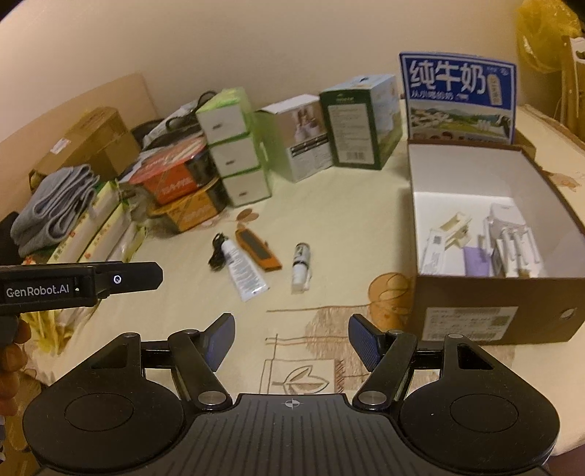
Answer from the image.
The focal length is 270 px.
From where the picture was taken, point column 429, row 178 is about 47.7 centimetres away.
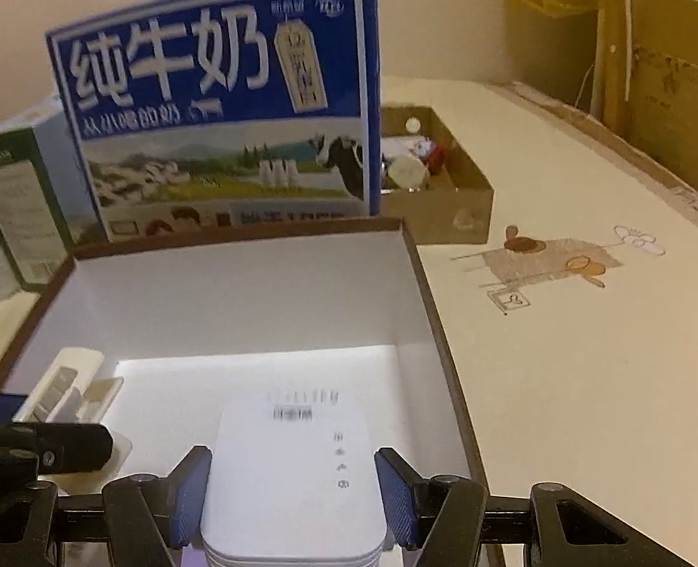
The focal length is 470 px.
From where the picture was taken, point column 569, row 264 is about 48.7 centimetres away.
